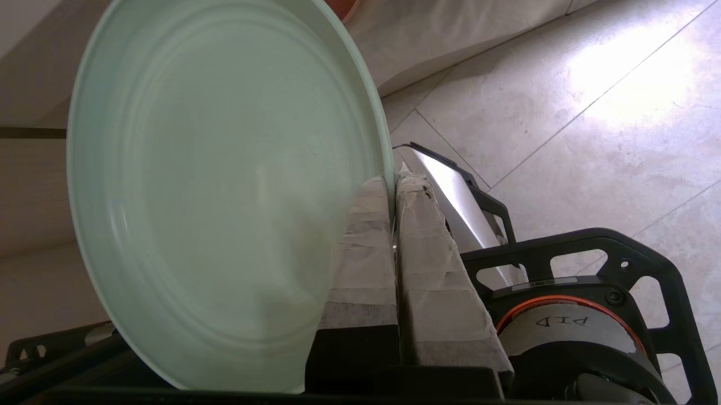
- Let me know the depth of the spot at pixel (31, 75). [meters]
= 0.370
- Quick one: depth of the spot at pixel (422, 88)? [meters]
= 1.077
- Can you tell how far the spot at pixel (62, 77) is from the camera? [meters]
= 0.396
